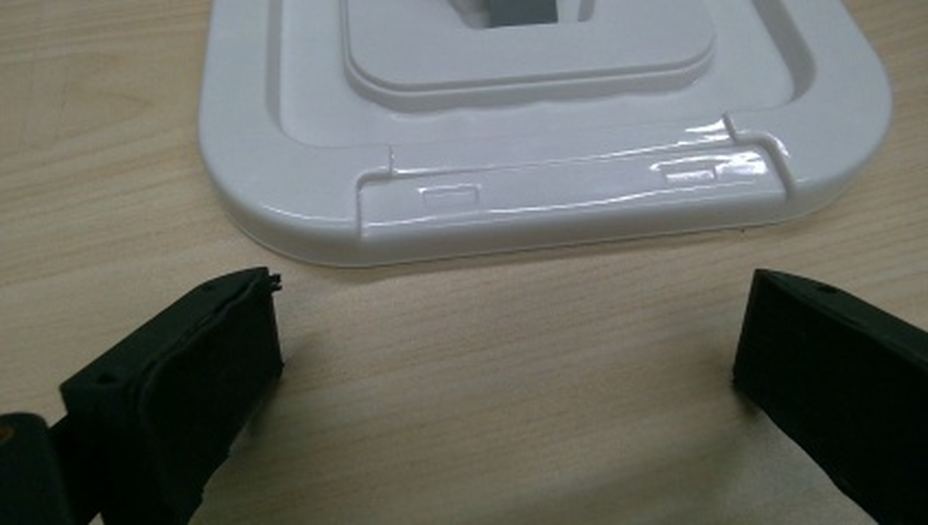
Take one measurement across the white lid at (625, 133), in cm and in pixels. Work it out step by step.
Real size ≈ 15.8 cm
Edges: (200, 133), (885, 133)
Size in the image = 885 − 200 = 685 px
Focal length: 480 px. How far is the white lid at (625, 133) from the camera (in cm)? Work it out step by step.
Distance = focal length × real size / size in the image = 480 × 15.8 / 685 = 11.1 cm
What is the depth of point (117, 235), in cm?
11.2
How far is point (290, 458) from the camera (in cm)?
9.0
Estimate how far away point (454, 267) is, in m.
0.107
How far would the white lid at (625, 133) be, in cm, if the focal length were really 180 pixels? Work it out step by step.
Distance = focal length × real size / size in the image = 180 × 15.8 / 685 = 4.2 cm
